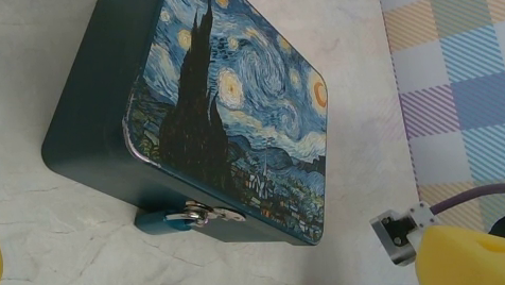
**What distance separates the painted box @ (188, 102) from the camera? Give it in cm. Reply in plain English.**
Close to 20.3 centimeters.

**Which way, and how far, should the hand shift sideways to be centered on the painted box? Give it in cm. Reply in plain English.**
Maybe 0.9 centimeters to the left.

